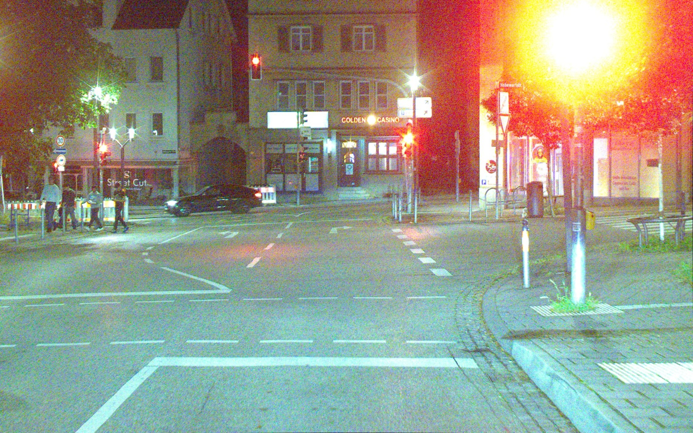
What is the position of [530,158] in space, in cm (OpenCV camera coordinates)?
(763, -219, 5056)

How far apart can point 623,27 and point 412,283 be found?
7.64 m

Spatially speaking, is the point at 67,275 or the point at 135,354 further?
the point at 67,275

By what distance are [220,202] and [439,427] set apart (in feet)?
173

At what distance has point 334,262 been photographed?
23026 millimetres

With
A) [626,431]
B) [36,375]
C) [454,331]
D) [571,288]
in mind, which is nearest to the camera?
[626,431]

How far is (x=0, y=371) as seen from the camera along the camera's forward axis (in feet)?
33.5

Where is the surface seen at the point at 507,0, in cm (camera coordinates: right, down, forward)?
(631, -813, 4781)

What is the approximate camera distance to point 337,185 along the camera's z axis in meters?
69.3

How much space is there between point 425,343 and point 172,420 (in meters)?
4.35

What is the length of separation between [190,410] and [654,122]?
15.6 m

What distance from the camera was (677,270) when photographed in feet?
59.9

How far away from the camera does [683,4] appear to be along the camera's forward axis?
994 cm

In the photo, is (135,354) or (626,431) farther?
(135,354)

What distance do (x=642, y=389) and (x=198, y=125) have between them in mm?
62503

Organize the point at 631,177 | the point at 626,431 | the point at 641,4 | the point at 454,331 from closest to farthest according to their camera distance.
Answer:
the point at 626,431 < the point at 641,4 < the point at 454,331 < the point at 631,177

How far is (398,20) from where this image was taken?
68.6 metres

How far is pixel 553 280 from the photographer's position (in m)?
17.8

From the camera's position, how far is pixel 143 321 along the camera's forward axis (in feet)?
45.2

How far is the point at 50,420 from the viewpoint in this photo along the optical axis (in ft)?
26.3

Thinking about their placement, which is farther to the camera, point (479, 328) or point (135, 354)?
point (479, 328)

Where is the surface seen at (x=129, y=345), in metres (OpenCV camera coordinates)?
(-2.05, 1.26, 11.79)

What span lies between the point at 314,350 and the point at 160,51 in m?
58.4
